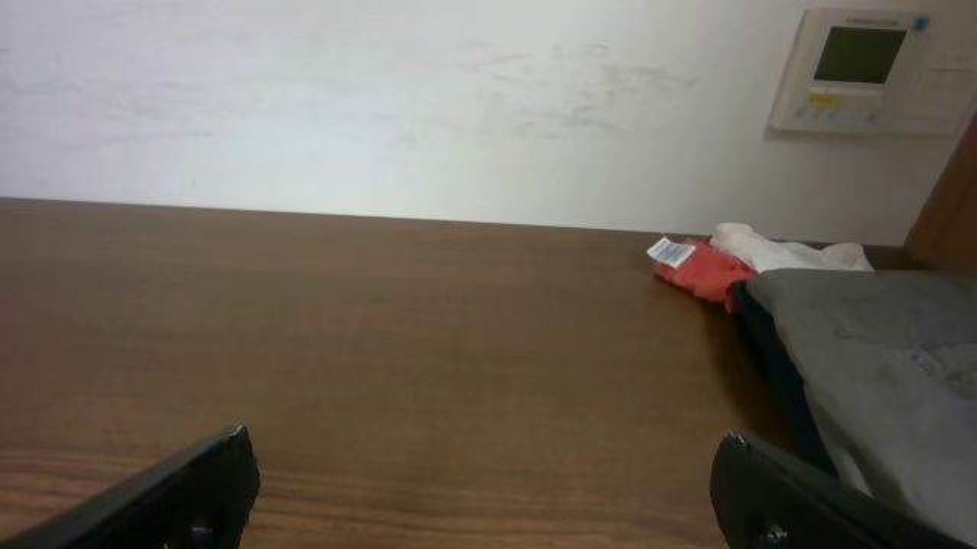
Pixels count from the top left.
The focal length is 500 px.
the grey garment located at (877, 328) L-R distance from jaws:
Right 0.291m
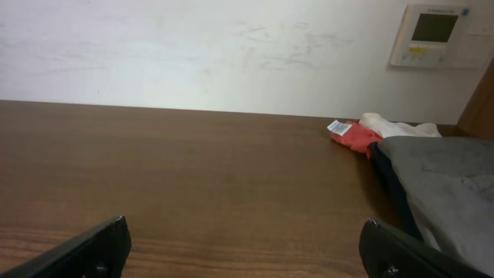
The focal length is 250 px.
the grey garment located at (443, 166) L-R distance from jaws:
Right 0.291m
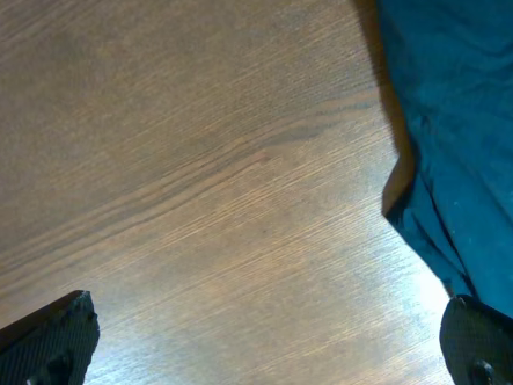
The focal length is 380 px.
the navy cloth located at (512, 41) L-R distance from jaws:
Right 0.171m
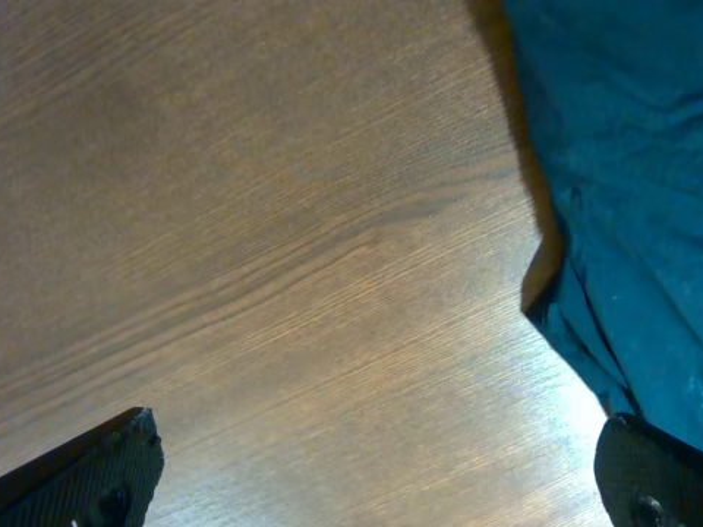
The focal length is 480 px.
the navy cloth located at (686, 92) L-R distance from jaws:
Right 0.171m
